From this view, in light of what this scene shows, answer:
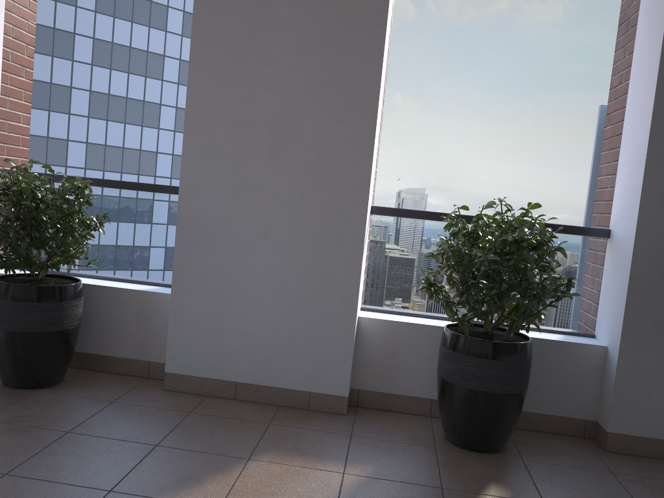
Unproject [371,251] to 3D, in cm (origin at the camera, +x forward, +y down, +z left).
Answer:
(328, 1, -22)

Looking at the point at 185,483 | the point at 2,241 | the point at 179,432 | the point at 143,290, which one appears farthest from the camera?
the point at 143,290

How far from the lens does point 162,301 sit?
10.6 ft

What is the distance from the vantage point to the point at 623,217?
2.95 m

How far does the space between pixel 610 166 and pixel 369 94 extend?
1445mm

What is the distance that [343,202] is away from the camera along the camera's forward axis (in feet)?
9.62

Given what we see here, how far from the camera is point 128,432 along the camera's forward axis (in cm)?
254

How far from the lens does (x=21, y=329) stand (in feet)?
9.26

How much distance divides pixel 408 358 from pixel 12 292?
2029mm

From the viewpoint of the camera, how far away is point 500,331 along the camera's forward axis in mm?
2937

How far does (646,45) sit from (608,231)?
96 cm

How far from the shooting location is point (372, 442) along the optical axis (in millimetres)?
2695

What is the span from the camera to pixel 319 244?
9.72 feet

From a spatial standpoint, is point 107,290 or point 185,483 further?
point 107,290

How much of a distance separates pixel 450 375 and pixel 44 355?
201cm

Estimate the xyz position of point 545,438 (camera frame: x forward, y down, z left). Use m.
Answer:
(2.96, 0.98, -1.10)

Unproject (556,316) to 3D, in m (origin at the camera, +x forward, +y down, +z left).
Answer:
(3.19, 0.37, -1.25)

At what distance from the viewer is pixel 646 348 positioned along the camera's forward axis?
9.23 feet

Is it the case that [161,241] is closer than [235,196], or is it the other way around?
[235,196]

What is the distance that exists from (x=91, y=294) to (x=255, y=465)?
1.55 m

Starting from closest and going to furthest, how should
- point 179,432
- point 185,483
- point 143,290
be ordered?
point 185,483
point 179,432
point 143,290

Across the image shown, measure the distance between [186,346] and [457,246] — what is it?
4.99 ft

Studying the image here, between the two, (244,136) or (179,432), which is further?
(244,136)
